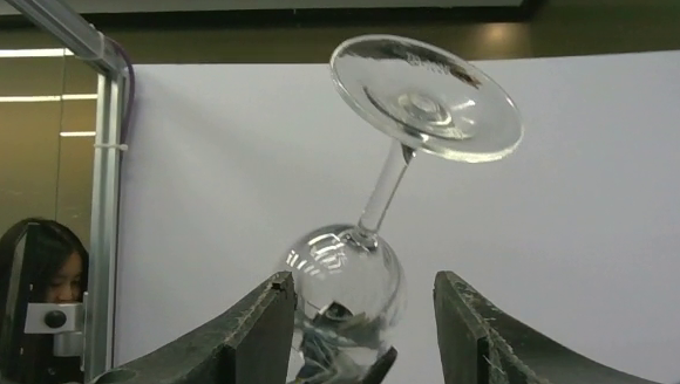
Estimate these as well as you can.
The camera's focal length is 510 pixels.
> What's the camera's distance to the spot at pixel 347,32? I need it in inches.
The spot at pixel 347,32 sits about 95.8 in away.
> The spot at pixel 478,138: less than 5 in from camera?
no
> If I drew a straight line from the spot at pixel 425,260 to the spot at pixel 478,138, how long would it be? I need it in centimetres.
Just about 51.2 cm.
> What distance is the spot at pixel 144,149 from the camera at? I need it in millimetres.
It's about 723 mm away.
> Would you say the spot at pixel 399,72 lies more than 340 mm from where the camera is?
no
